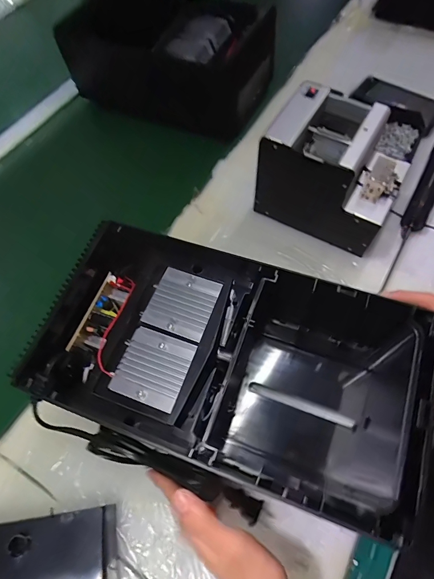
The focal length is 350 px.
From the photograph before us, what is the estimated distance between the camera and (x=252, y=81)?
2.209ft

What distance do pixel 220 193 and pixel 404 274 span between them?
0.985 ft

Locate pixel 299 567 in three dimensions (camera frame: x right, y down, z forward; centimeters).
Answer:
(8.3, 28.1, 34.6)

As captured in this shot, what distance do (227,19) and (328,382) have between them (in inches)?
25.23

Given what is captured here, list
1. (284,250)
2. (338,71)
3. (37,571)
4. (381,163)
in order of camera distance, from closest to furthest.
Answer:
1. (37,571)
2. (381,163)
3. (284,250)
4. (338,71)

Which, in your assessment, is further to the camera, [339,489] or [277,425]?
[277,425]

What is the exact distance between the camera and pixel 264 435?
1.290 feet

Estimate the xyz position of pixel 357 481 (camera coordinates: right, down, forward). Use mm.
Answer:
(148, 201, 362)

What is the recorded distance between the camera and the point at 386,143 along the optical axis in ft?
1.832

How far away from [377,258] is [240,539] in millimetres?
400

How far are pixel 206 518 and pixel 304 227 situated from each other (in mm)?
403

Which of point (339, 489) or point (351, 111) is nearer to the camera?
point (339, 489)

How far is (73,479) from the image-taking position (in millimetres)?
393

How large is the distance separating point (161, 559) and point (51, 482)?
0.148 meters

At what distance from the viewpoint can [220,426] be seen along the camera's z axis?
0.397 m

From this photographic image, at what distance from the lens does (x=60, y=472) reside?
15.64 inches

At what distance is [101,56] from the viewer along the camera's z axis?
25.60 inches

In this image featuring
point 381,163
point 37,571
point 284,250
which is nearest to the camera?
point 37,571

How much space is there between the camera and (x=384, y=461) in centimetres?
36.7

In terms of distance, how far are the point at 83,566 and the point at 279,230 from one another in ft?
1.566

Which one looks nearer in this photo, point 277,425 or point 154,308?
point 154,308

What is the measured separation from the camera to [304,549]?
1.151 ft

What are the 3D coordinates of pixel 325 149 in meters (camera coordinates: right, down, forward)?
(0.144, -0.185, 0.468)
